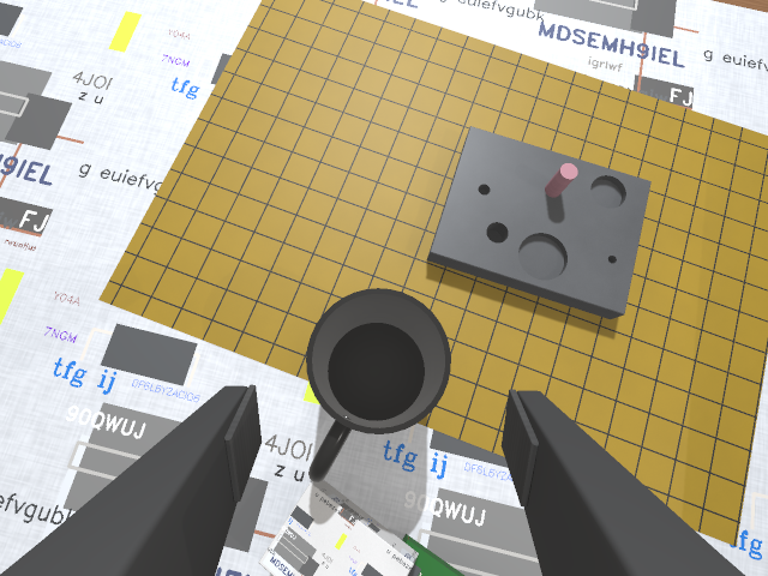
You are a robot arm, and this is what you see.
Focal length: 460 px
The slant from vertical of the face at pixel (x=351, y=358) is 90 degrees.
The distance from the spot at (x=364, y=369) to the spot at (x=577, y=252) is 174 millimeters.
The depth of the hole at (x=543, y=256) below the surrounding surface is 6 millimeters.
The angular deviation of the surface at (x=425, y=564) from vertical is 90 degrees.
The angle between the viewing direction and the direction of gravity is 14 degrees.
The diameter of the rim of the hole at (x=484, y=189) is 9 millimeters.
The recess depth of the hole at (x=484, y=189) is 8 millimeters.
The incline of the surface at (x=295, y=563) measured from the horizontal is 12 degrees.
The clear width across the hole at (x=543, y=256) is 36 millimeters.
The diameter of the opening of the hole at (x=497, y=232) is 16 millimeters.
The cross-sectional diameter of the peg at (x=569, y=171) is 12 millimeters.
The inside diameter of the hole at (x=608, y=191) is 27 millimeters.
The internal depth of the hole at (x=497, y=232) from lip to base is 16 millimeters.
